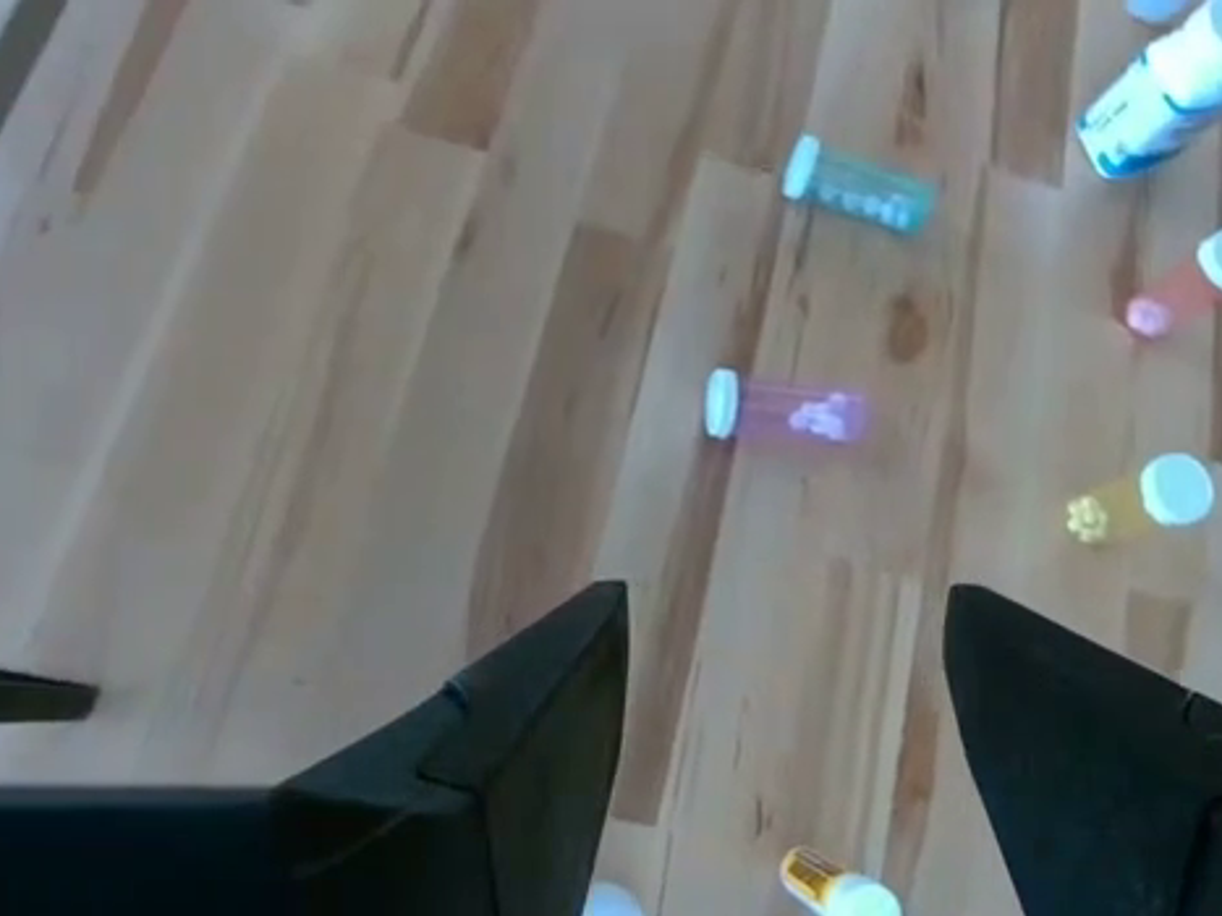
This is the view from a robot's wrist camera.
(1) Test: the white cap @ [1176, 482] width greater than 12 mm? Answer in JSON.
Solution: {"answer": true}
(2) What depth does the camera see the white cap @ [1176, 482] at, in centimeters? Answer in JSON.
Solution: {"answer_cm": 31.6}
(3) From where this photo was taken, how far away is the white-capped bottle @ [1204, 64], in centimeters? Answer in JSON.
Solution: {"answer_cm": 35.9}
